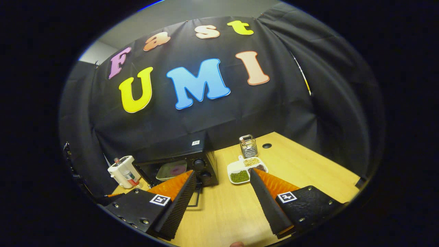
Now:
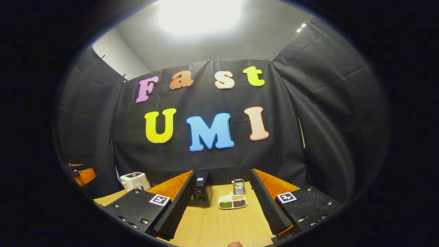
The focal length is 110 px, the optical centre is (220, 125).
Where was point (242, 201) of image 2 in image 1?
[260, 167]
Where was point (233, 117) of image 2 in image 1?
[224, 62]
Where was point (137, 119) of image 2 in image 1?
[112, 95]
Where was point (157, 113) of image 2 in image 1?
[131, 78]
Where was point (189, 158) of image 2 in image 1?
[178, 120]
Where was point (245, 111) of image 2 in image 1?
[237, 55]
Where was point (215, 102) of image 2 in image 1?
[200, 51]
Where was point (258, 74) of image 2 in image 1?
[245, 26]
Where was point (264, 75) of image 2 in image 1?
[252, 27]
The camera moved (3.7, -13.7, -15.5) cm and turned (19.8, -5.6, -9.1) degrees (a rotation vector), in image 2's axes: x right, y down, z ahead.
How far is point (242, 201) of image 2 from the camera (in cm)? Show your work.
Same point in image 1: (260, 167)
Lens distortion: too large to triangulate
Depth by eye ≈ 44.9 cm
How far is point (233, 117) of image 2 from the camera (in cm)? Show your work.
Same point in image 1: (224, 62)
Lens distortion: too large to triangulate
Depth by eye ≈ 83.2 cm
